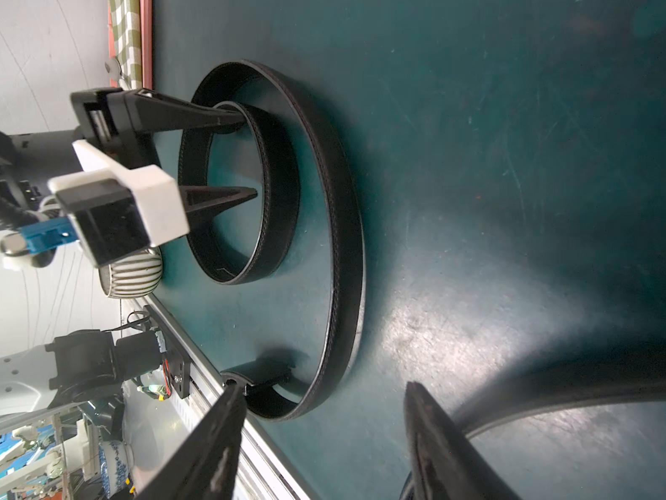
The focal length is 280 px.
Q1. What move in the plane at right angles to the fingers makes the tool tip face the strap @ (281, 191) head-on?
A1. 26 mm to the left, then 21 mm up.

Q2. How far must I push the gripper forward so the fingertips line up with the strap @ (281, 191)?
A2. 160 mm.

